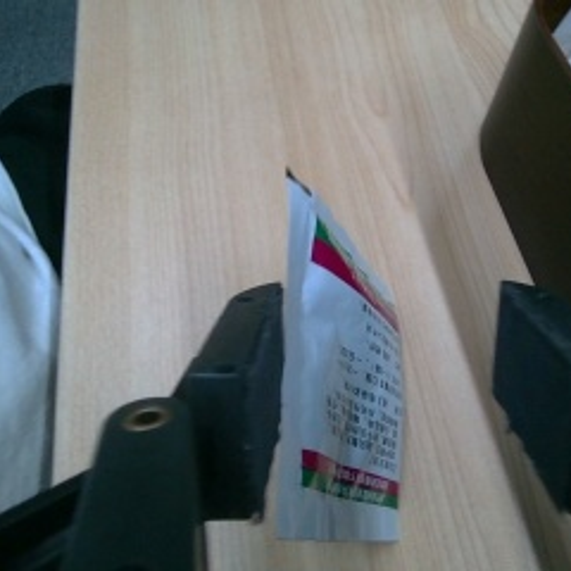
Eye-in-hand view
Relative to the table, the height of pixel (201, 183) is 0 millimetres.
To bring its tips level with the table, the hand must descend 59 millimetres.
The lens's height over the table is 161 millimetres.
